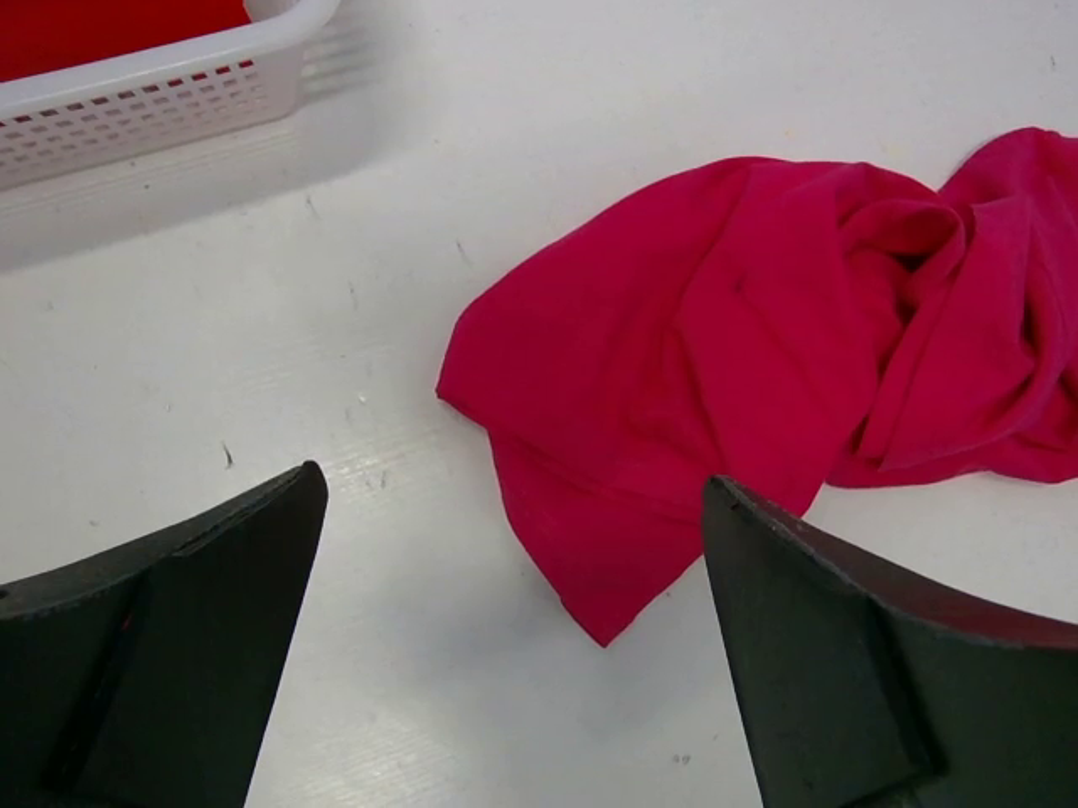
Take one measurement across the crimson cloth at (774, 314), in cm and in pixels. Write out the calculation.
Actual size ≈ 19.6 cm
Edge pixels: (720, 161), (835, 483)
Apparent size = √((835 - 720)² + (483 - 161)²) = 342 px
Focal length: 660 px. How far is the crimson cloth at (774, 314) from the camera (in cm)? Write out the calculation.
Depth = focal length · actual size / apparent size = 660 · 19.6 / 342 = 37.8 cm
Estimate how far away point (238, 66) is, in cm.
29.1
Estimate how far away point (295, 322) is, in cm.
35.4
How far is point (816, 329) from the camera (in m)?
0.348
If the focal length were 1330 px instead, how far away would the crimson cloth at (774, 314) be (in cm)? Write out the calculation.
Depth = focal length · actual size / apparent size = 1330 · 19.6 / 342 = 76.2 cm
